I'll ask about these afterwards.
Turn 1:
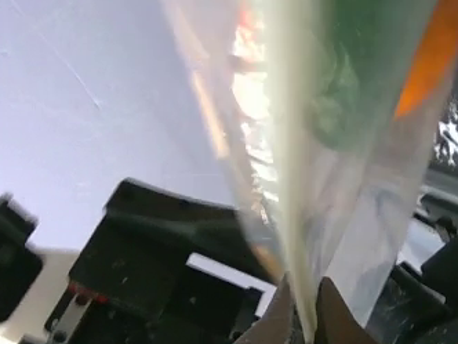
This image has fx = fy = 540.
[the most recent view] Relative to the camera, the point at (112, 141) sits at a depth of 66.3 centimetres.
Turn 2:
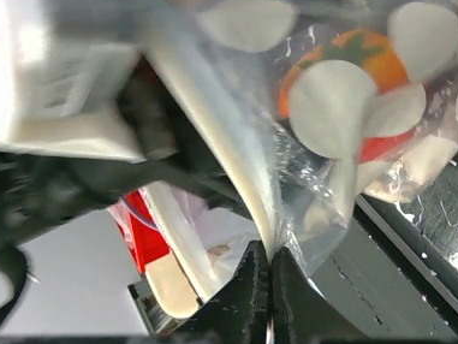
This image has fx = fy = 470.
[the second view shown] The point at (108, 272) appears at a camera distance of 249.8 centimetres.
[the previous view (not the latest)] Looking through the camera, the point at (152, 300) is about 27.1 centimetres away.
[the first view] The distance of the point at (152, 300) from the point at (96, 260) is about 3.4 centimetres.
